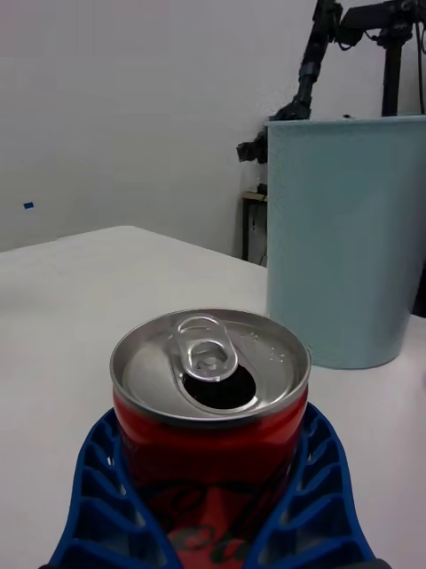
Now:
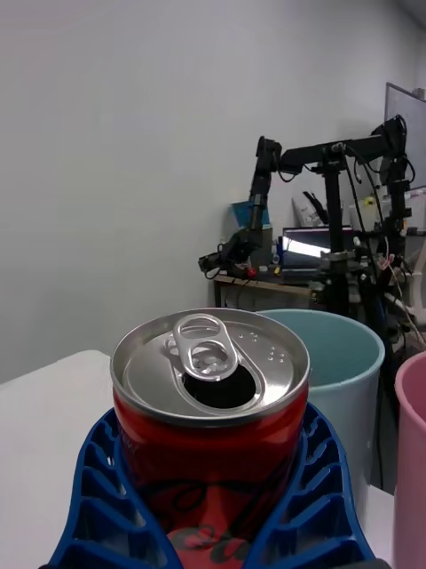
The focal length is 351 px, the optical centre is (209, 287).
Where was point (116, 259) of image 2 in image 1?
[148, 161]
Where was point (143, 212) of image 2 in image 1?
[177, 115]
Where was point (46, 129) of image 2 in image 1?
[81, 3]
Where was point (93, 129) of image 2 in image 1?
[130, 10]
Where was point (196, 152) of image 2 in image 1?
[236, 53]
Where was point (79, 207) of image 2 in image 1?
[113, 99]
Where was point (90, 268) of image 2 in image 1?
[122, 167]
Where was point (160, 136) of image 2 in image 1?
[199, 29]
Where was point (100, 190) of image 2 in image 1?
[135, 83]
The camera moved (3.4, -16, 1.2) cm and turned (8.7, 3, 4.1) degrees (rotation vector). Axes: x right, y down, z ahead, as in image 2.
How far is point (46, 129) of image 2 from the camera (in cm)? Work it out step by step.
Same point in image 1: (81, 3)
Lens distortion: too large to triangulate
Depth: about 121.3 cm
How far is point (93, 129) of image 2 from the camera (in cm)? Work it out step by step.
Same point in image 1: (130, 10)
Lens distortion: too large to triangulate
Depth: about 134.0 cm
